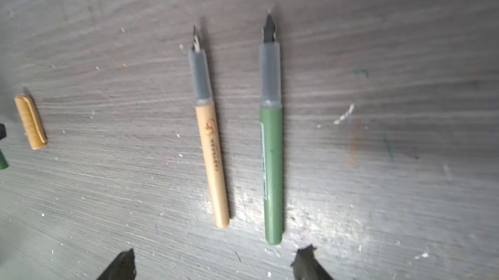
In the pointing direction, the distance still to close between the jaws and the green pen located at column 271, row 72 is 63 millimeters.
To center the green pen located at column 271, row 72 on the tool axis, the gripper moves 30 millimeters to the right and 53 millimeters up.
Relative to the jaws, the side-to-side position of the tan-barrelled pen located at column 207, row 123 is 4 millimeters to the left.
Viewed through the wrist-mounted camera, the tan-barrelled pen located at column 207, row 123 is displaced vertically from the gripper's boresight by 21 millimeters up.
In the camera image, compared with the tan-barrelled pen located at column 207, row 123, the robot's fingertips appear lower.
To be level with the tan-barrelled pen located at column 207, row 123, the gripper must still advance 70 millimeters.
